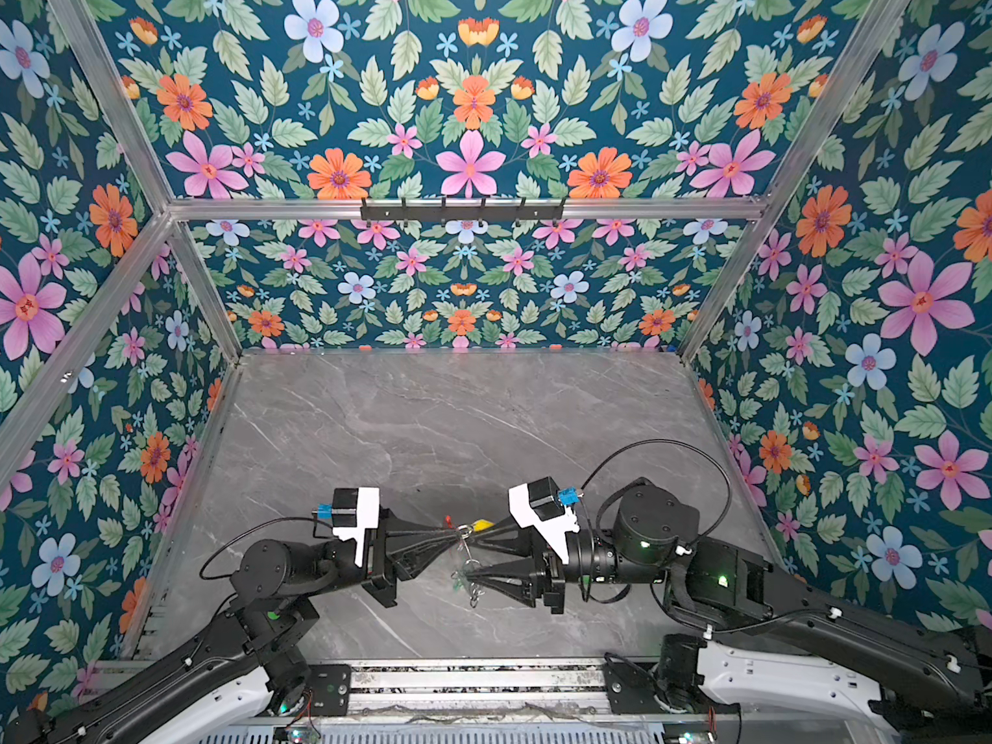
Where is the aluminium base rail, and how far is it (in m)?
(419, 693), 0.769 m
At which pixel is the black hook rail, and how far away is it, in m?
(445, 212), 0.945 m
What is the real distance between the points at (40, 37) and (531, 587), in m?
0.987
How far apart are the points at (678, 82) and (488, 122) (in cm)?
31.7
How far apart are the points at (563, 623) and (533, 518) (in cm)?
47.2
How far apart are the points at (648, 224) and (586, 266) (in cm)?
14.9
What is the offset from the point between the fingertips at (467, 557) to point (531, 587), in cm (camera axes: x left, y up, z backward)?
-6.5, -2.1, 3.0
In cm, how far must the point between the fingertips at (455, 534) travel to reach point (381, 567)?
8.8
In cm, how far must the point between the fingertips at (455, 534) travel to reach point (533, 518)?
10.1
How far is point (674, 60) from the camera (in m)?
0.765
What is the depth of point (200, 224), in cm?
98.5
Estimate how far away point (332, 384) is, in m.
1.164
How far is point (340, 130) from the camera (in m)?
0.841
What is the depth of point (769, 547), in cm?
95.9
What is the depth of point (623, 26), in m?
0.729
